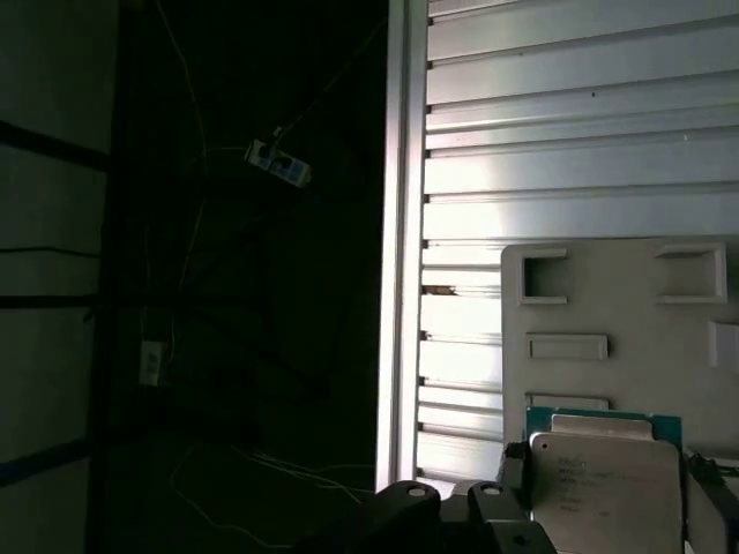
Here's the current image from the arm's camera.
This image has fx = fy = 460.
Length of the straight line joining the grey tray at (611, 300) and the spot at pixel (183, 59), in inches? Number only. 65.1
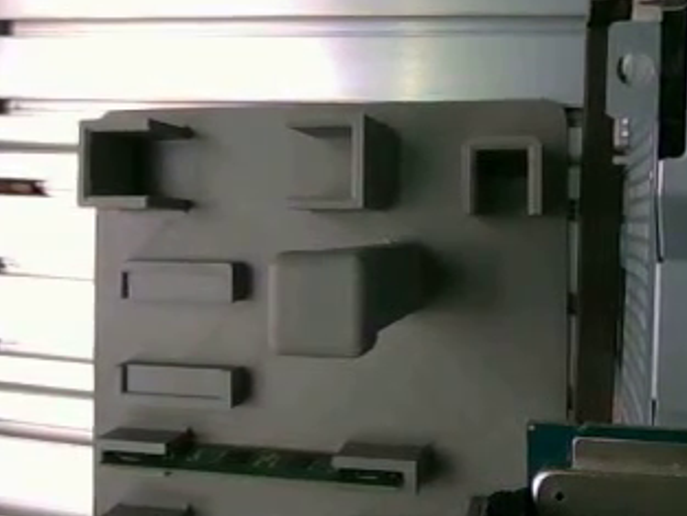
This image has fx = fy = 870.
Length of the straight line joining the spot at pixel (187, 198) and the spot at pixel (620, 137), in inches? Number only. 7.1
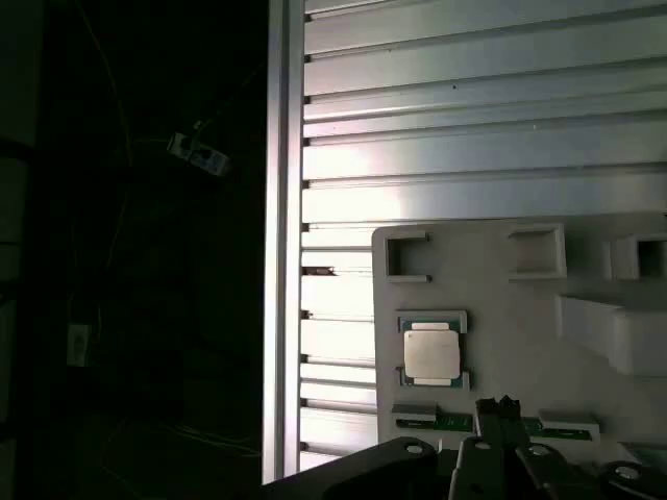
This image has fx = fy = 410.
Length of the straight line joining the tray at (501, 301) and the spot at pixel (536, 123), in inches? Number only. 5.4
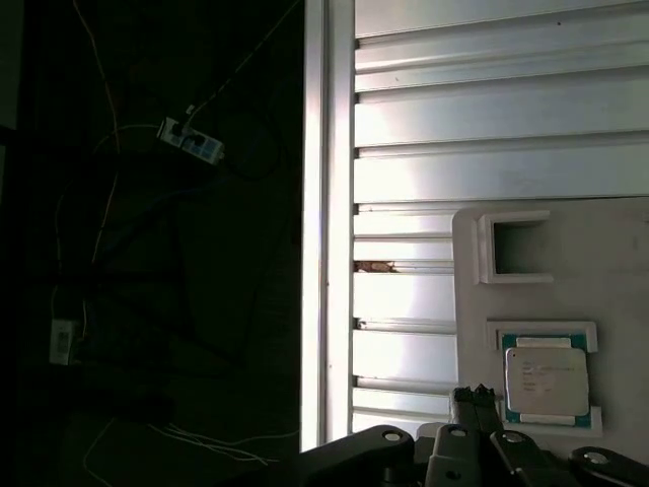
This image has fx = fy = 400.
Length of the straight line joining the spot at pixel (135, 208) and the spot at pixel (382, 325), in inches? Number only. 47.2
